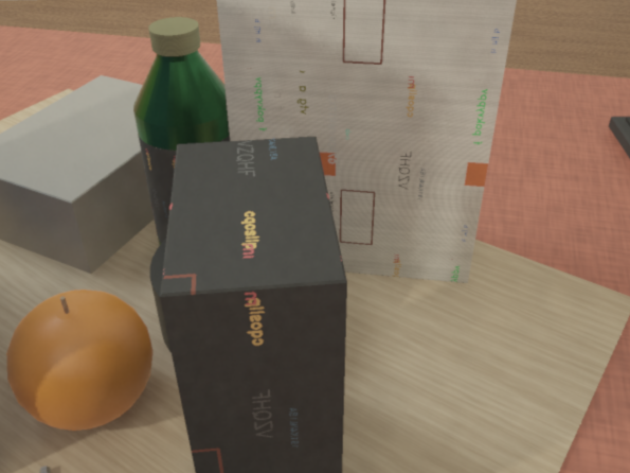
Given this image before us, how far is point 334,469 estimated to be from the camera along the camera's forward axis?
28.6cm

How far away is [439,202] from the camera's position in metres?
0.432

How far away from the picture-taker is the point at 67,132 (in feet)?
1.696

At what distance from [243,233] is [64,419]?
0.570 ft

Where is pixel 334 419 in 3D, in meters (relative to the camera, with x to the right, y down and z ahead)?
(0.007, 0.072, 0.266)

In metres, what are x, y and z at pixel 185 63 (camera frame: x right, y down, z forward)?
(-0.079, -0.106, 0.409)

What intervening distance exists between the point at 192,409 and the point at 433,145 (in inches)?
9.00

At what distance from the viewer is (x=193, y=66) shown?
1.349 feet

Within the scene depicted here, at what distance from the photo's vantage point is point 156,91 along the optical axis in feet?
1.353

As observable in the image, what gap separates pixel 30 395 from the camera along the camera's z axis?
1.117 ft

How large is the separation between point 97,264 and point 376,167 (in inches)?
8.44

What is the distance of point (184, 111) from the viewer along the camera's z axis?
41.1cm

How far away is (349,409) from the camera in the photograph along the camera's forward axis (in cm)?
38.8

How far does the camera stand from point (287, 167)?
0.277 meters

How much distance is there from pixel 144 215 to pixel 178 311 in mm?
313

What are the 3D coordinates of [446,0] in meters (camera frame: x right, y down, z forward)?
(0.069, -0.124, 0.354)
